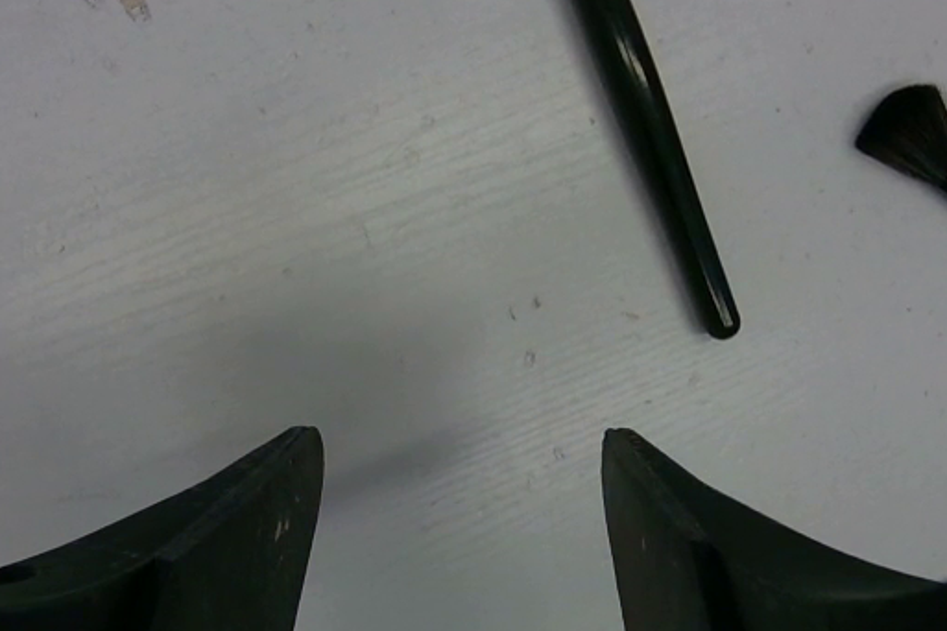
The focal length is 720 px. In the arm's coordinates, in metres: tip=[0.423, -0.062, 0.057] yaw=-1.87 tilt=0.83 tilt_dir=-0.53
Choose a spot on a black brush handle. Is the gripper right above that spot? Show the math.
Black brush handle: pixel (652, 120)
Spot straight below the gripper: (419, 407)
Error right in the image ≈ 0.064 m
Error up in the image ≈ 0.080 m
Image right, in the arm's axes = (cos(yaw), sin(yaw)) = (cos(-1.87), sin(-1.87)) = (-0.295, -0.956)
Image up, in the arm's axes = (-sin(yaw), cos(yaw)) = (0.956, -0.295)
Move = error right × image right + error up × image up = 0.064 × (-0.295, -0.956) + 0.080 × (0.956, -0.295) = (0.058, -0.085) m
New position = tip + move = (0.423, -0.062) + (0.058, -0.085) = (0.481, -0.147) m
Length of the move = √(0.058² + (-0.085)²) = 0.103 m
Lined up (within 0.02 m)? 0.103 ≥ 0.02, so no
